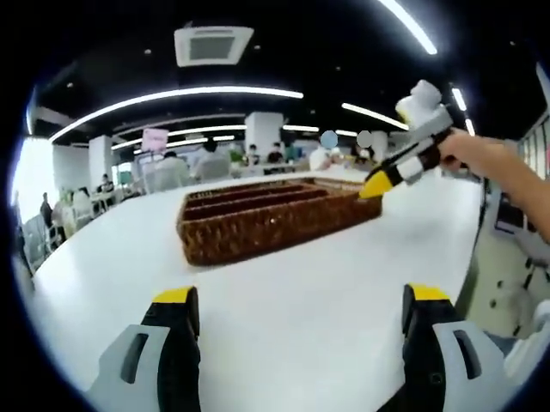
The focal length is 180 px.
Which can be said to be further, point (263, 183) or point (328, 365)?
point (263, 183)

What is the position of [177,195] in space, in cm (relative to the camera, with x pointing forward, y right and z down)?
(67.9, -49.7, -6.8)

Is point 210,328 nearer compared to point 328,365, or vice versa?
point 328,365

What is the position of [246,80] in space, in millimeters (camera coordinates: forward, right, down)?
(2611, -825, -2381)

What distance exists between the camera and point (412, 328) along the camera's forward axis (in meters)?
0.055

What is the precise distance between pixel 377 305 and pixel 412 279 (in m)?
0.053

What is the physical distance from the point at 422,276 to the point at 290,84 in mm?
3780

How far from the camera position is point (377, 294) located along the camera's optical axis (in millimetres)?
129

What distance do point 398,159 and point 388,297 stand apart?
0.619 feet

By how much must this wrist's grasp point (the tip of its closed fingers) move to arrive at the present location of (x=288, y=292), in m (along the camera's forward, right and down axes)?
(0.020, 0.000, 0.019)

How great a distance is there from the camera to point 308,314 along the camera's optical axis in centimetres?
11.8

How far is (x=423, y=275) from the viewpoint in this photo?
5.46 inches

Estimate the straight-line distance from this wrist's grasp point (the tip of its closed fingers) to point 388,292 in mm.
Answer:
89

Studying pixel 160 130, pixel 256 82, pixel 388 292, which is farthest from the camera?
pixel 256 82

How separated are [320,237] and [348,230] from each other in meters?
0.050

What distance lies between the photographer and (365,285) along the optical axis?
14.3cm

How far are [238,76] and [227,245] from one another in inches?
134.25

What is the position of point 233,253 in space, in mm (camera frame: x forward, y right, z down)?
(195, -66, 49)

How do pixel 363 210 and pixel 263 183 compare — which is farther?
pixel 263 183

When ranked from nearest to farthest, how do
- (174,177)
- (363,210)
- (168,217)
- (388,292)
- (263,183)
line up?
(388,292) → (363,210) → (168,217) → (263,183) → (174,177)

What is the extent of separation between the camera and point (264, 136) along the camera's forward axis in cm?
374.8

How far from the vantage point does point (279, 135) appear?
3.916 m

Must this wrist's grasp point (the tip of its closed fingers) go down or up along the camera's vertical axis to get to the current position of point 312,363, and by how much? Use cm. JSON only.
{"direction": "down", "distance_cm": 3.8}

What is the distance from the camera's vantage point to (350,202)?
273mm

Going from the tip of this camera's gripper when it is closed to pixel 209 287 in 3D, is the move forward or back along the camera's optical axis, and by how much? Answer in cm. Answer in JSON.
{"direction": "forward", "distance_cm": 2.2}

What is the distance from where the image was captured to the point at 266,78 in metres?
2.652
